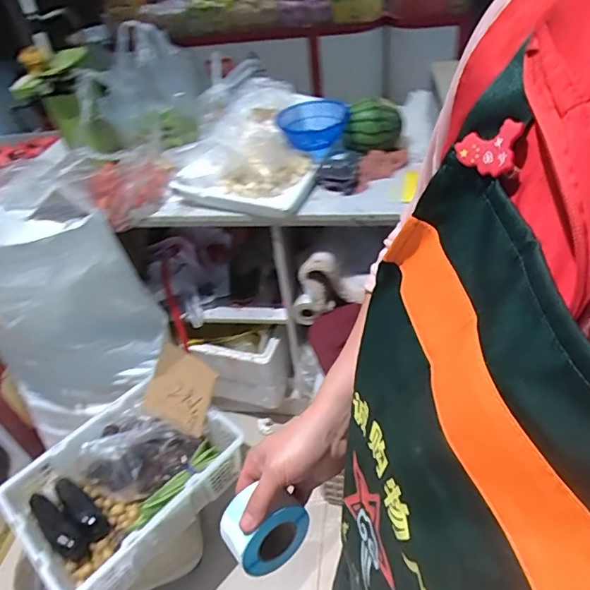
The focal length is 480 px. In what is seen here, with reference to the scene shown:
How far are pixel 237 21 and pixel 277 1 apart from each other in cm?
22.4

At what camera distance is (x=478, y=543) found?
0.208 metres

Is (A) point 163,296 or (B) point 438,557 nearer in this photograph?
(B) point 438,557

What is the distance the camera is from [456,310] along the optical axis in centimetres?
24.6

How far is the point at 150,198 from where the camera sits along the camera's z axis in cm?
117.0

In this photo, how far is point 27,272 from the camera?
99.1 cm

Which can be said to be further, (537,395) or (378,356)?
(378,356)

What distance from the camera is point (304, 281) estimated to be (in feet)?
3.682

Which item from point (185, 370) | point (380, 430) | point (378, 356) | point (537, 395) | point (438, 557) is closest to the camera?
point (537, 395)

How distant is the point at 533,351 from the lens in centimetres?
18.8

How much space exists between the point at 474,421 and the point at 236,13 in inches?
91.54

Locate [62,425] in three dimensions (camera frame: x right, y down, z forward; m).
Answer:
(-0.702, 0.393, 1.438)

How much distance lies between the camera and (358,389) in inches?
13.07

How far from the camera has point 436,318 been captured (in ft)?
0.851

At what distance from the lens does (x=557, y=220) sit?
0.207m

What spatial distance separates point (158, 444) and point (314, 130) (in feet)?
2.683

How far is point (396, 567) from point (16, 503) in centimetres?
107.7

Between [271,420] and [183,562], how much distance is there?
49.2cm

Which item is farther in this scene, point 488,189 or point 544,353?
point 488,189

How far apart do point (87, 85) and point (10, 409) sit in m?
0.921

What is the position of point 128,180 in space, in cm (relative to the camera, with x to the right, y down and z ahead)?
(-37.0, -25.4, 105.6)

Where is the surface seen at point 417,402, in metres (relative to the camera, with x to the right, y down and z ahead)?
(0.066, 0.058, 0.258)

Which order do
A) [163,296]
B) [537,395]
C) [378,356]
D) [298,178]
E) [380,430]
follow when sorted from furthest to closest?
[163,296]
[298,178]
[378,356]
[380,430]
[537,395]
